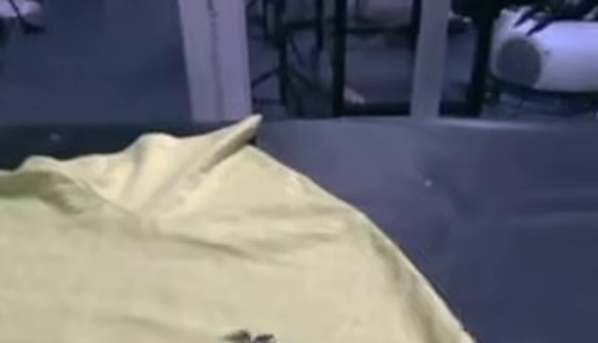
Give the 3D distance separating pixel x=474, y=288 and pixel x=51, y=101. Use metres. 2.70 m
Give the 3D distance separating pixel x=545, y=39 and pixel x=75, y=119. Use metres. 1.93 m
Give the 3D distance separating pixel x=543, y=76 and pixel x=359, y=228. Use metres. 2.45 m
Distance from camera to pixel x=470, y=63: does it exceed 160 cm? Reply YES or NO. YES
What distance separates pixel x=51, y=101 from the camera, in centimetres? 270 cm
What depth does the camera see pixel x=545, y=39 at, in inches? 102 in
